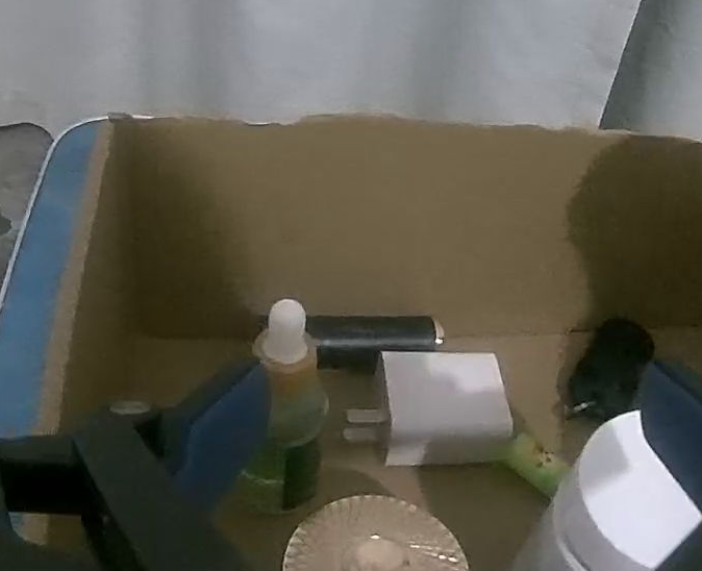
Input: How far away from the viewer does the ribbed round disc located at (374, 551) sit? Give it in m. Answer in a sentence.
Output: The ribbed round disc located at (374, 551) appears at a camera distance of 0.227 meters.
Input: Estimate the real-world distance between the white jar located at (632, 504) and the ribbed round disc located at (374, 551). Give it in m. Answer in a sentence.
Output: The direct distance between the white jar located at (632, 504) and the ribbed round disc located at (374, 551) works out to 0.082 meters.
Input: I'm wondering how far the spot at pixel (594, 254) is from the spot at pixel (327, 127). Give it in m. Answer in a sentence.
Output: The real-world distance between the spot at pixel (327, 127) and the spot at pixel (594, 254) is approximately 0.145 meters.
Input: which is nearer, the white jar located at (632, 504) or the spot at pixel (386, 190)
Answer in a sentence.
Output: From the camera's viewpoint, the closer of the white jar located at (632, 504) and the spot at pixel (386, 190) is the white jar located at (632, 504).
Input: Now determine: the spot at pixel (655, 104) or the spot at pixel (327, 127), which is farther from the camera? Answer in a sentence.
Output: Given the spot at pixel (655, 104) and the spot at pixel (327, 127), the farther one from the lens is the spot at pixel (655, 104).
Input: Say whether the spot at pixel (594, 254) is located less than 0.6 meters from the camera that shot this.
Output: yes
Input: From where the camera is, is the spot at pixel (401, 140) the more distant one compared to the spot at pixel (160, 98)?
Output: no
